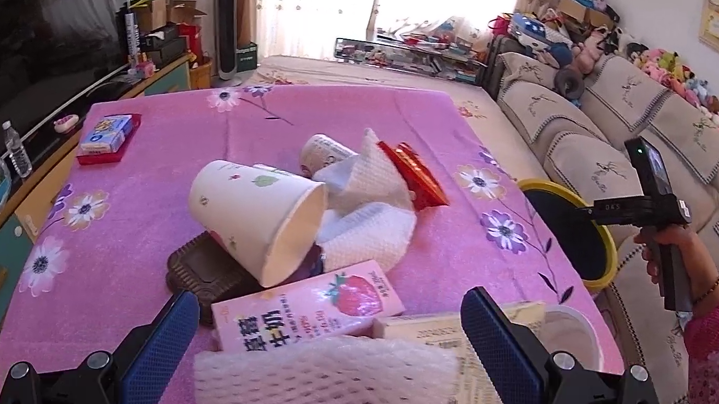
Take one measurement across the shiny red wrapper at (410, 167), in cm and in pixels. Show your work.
True size ≈ 6.7 cm
Opposite edges: (397, 144), (433, 207)
Size in the image = √((433 - 397)² + (207 - 144)²) = 73 px
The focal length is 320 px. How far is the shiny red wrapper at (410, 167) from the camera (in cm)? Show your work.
Distance = focal length × true size / size in the image = 320 × 6.7 / 73 = 29.4 cm
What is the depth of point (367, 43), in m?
2.387
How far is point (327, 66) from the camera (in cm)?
226.7
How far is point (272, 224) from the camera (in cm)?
19.5
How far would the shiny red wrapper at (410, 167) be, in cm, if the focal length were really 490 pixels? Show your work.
Distance = focal length × true size / size in the image = 490 × 6.7 / 73 = 45.0 cm
